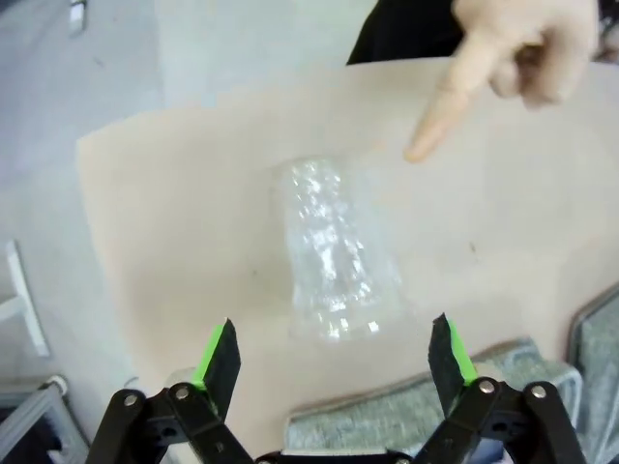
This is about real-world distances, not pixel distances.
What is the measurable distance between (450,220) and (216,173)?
0.199m

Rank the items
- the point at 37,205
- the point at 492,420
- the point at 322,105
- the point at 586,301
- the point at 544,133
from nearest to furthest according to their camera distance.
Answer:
the point at 492,420
the point at 322,105
the point at 544,133
the point at 586,301
the point at 37,205

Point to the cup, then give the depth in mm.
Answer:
(334,249), 280 mm

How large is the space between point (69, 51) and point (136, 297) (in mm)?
1291

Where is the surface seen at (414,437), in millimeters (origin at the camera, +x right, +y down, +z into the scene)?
(77, 152, 229)

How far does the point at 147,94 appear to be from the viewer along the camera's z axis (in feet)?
3.383

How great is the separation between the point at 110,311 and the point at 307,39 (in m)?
1.177

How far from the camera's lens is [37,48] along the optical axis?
0.946m

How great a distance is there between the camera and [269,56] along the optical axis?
3.482ft

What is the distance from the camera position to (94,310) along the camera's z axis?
109.3cm

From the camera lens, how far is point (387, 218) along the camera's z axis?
0.282 m

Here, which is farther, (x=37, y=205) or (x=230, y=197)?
(x=37, y=205)

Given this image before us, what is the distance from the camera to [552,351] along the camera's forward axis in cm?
32.3

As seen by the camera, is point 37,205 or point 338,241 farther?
point 37,205

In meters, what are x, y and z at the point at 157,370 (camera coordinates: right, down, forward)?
(-0.137, 0.119, 0.275)

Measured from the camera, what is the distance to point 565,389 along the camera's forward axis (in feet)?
0.846

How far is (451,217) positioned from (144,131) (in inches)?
10.48

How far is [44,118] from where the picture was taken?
98.9 cm
